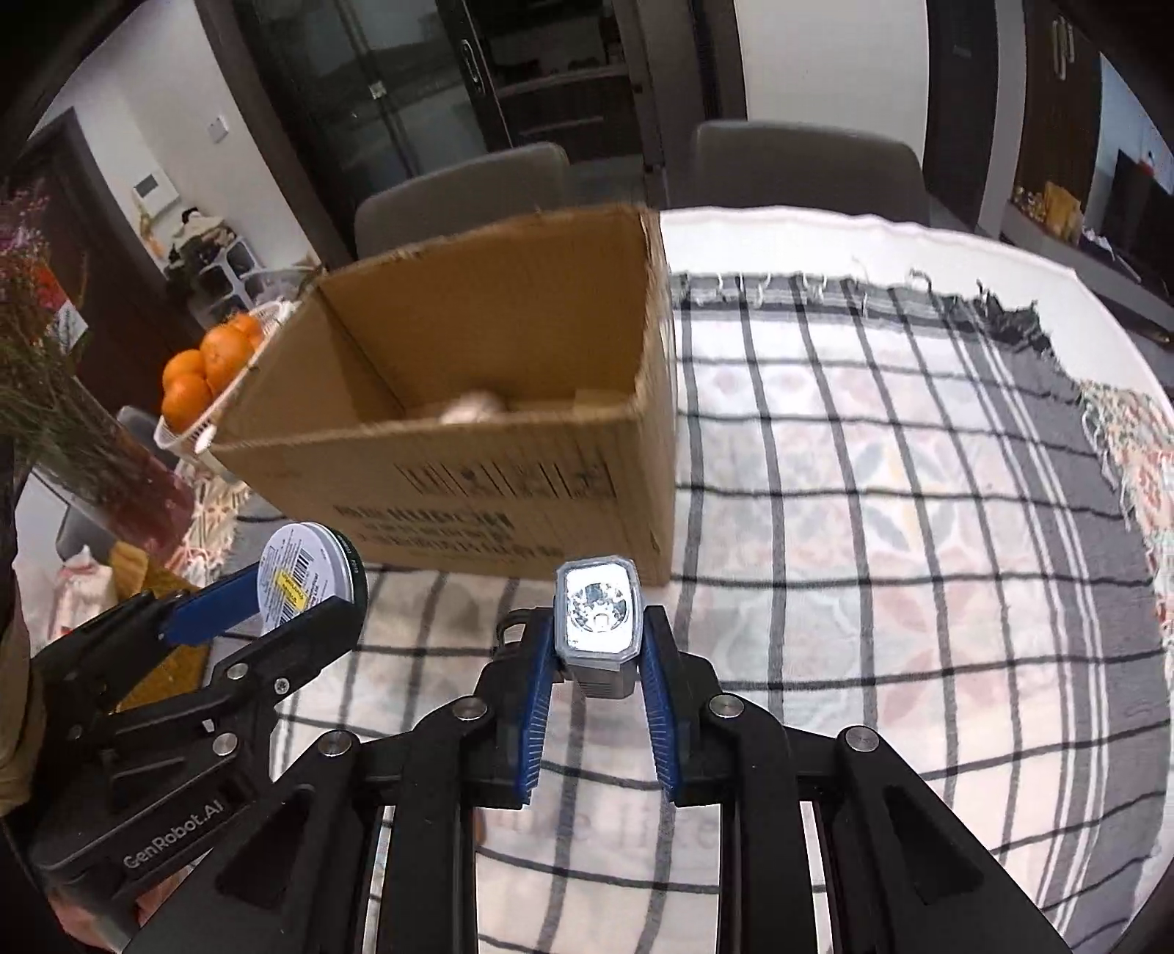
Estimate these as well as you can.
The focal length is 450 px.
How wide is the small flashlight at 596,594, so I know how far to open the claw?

0.021 m

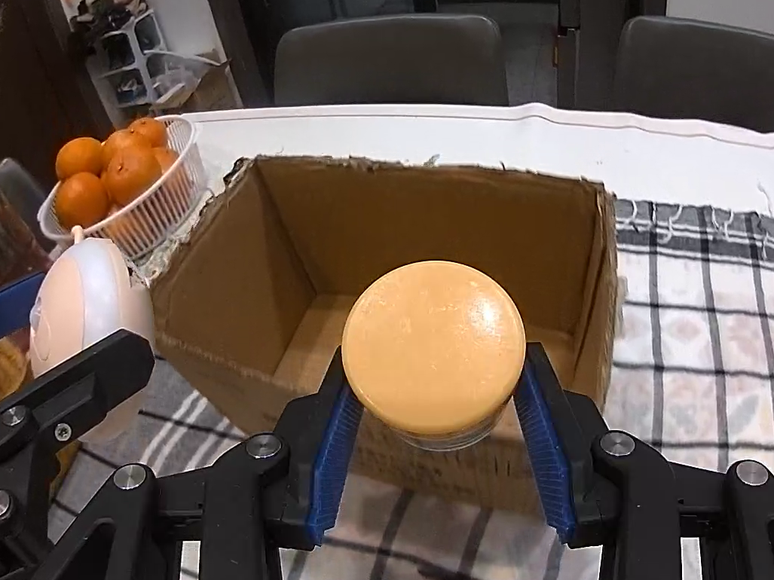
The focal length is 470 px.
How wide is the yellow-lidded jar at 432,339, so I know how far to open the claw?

0.039 m

